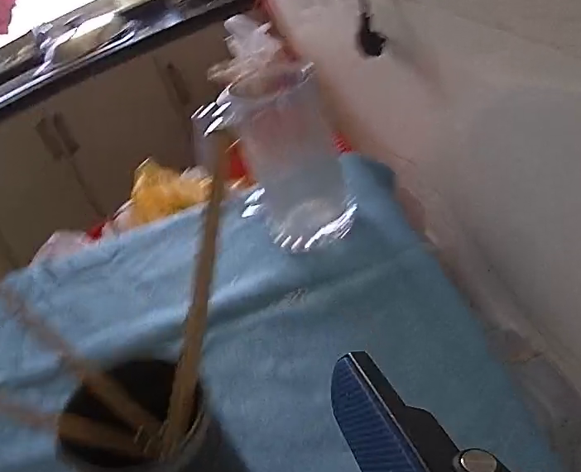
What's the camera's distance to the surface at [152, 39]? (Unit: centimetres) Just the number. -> 130.2
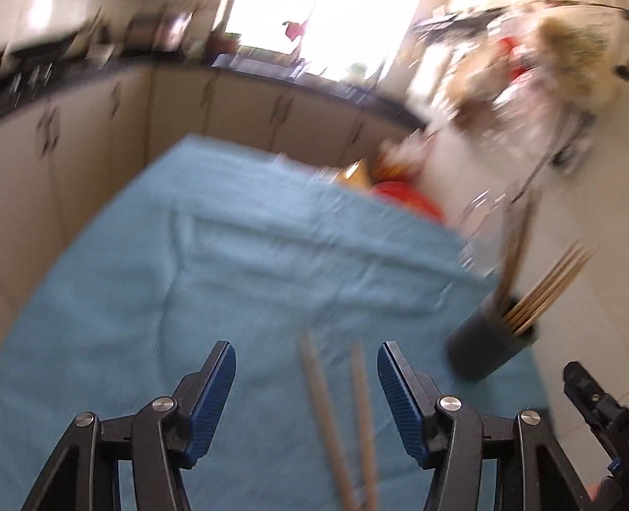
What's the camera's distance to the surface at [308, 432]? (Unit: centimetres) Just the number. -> 20.2
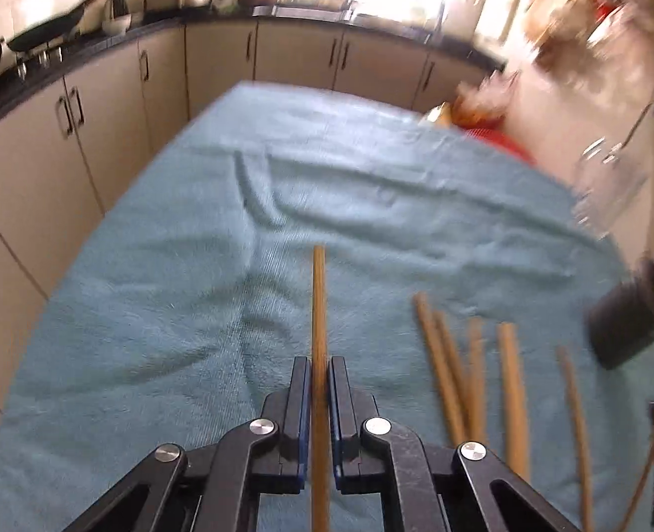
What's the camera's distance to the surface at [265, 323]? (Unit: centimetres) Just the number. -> 17.9
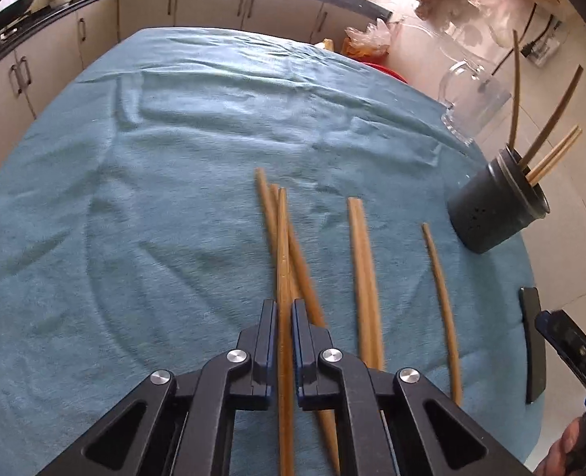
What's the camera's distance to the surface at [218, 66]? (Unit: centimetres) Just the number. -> 23.8
